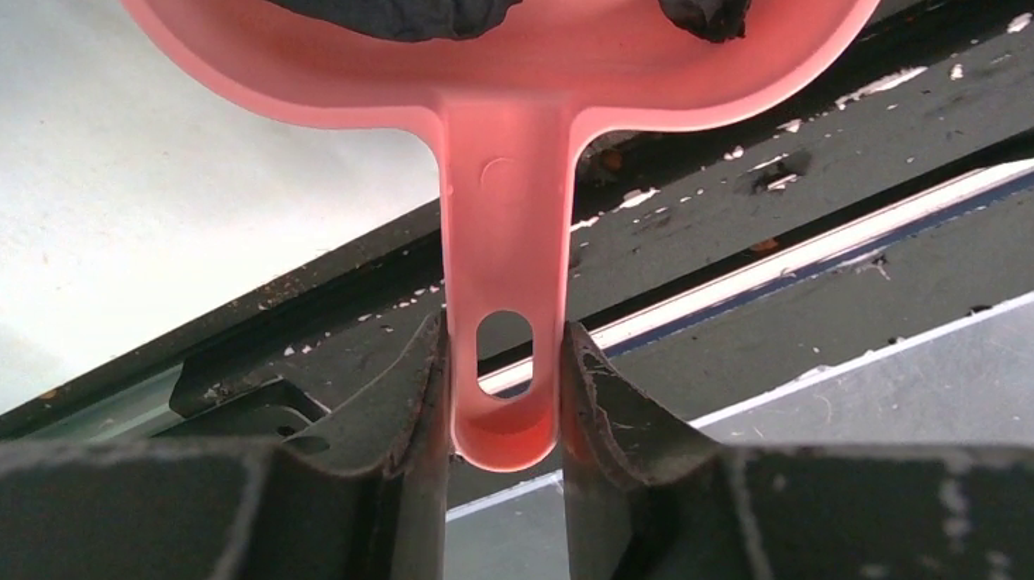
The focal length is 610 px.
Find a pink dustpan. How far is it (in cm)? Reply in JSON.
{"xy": [586, 68], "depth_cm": 12.5}
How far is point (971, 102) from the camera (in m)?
0.175
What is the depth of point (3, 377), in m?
0.195
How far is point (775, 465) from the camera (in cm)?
3.7
